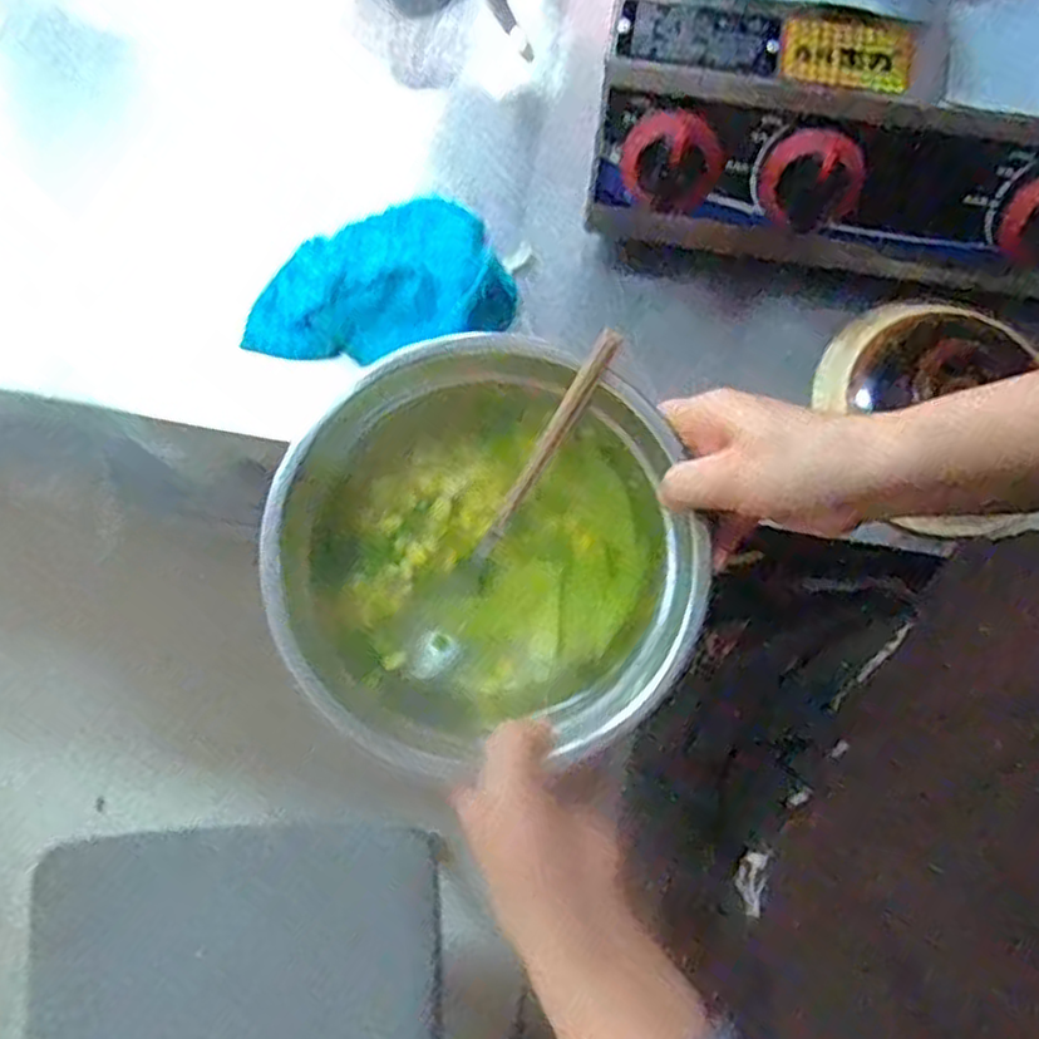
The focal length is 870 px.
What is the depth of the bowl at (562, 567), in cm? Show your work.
Edge pixels: (256, 556), (711, 556)
True span ≈ 23.3 cm
Span in the image = 711 − 256 = 455 px
Depth = focal length × true span / span in the image = 870 × 23.3 / 455 = 44.6 cm
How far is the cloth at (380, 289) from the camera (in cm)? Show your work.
Edge pixels: (241, 345), (511, 275)
True span ≈ 18.2 cm
Span in the image = √((511 − 241)² + (345 − 275)²) = 279 px
Depth = focal length × true span / span in the image = 870 × 18.2 / 279 = 56.8 cm
